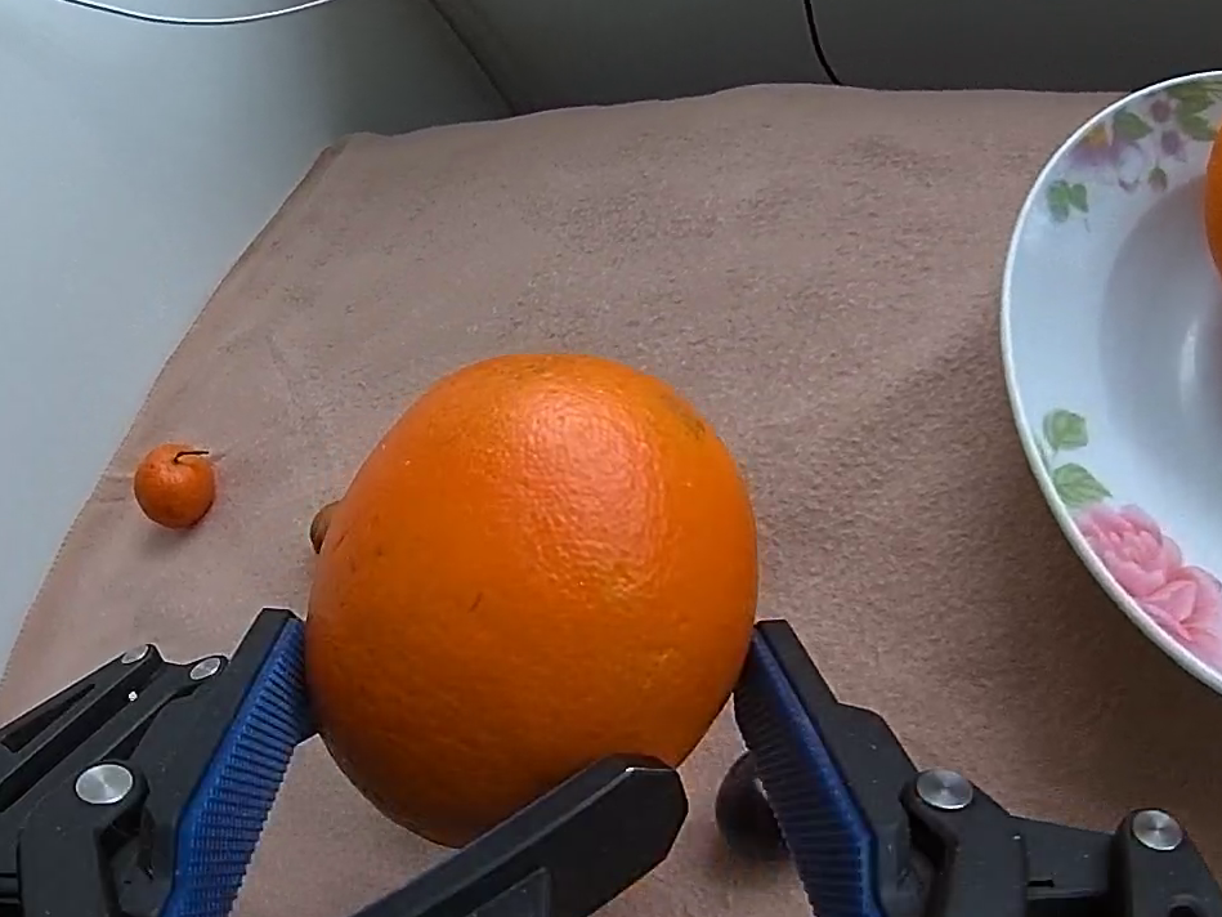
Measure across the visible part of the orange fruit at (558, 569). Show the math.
Physical size ≈ 6.4 cm
Endpoints: (307, 663), (749, 499)
Apparent size = √((749 - 307)² + (663 - 499)²) = 471 px
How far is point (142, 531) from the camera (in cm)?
35.0
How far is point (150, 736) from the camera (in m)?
0.083
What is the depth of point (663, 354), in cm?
24.0
